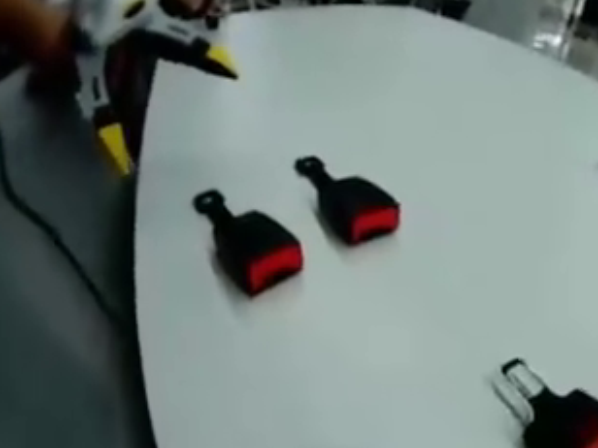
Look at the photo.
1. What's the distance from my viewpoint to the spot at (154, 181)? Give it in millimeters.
451
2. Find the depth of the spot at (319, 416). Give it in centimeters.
22.1
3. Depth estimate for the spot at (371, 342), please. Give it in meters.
0.260
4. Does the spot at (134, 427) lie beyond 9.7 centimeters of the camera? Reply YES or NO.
YES
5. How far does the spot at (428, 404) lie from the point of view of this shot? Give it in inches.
8.6
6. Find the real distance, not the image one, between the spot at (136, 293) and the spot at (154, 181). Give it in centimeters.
17.4
